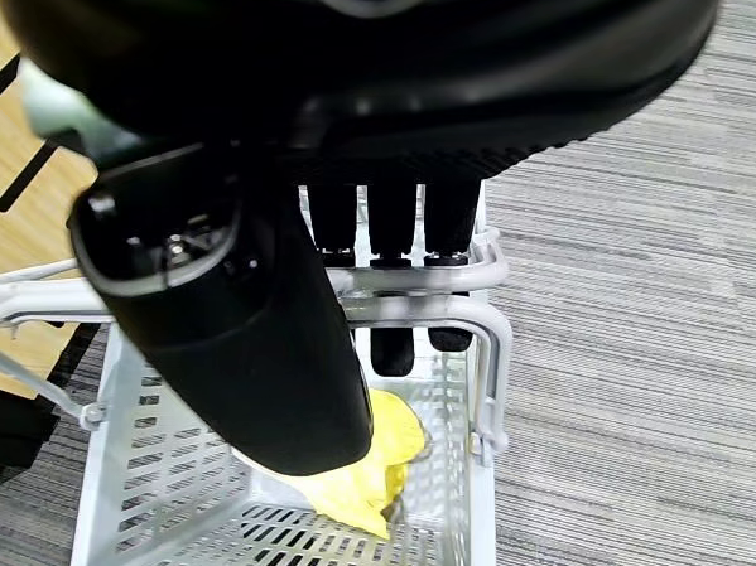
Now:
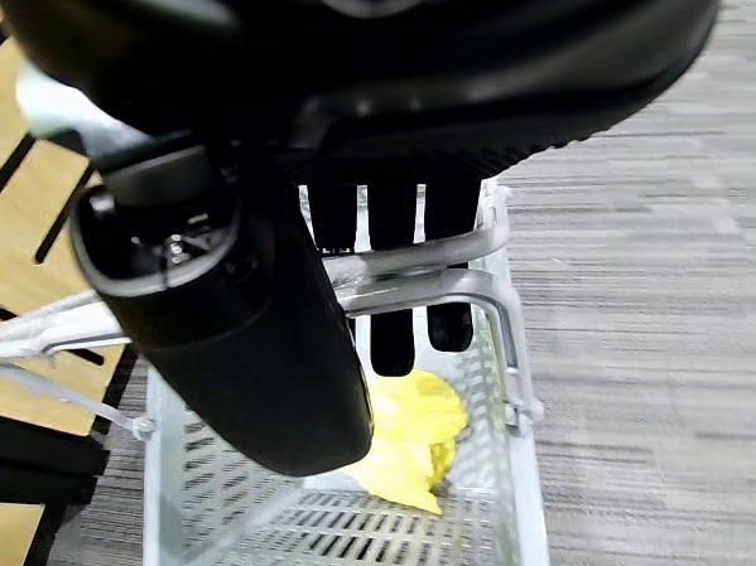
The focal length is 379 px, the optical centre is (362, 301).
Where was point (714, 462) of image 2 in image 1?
[670, 528]
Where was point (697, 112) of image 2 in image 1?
[715, 168]
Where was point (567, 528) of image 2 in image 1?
out of view
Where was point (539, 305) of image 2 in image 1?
[524, 338]
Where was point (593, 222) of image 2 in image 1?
[593, 262]
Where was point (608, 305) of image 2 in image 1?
[593, 350]
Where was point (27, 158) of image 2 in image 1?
[9, 97]
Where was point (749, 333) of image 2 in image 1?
[727, 403]
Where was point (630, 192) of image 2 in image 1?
[635, 238]
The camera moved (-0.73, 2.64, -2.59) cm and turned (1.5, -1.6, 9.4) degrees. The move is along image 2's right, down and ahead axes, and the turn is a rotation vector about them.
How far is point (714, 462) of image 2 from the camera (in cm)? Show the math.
Same point in image 1: (670, 528)
Lens distortion: small
With the camera's turn undone = (670, 528) rotated by (-1.5, 1.6, -9.4) degrees = (728, 491)
Disparity in y = 491 - 462 = 29 px
Pixels from centre = 491 - 301 = 190 px
Depth = (focal length * move down - pixels from centre * move ahead) / disparity = (379 * 2.64 - 190 * (-2.59)) / 29 = (1000.56 - (-492.1)) / 29 = 1492.66 / 29 = 51.5 cm
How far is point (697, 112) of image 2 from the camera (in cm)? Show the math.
Same point in image 1: (715, 168)
Lens distortion: small
With the camera's turn undone = (715, 168) rotated by (-1.5, 1.6, -9.4) degrees = (705, 118)
Disparity in x = 705 - 697 = 8 px, too small to triangulate
Depth by eye: about 84.3 cm
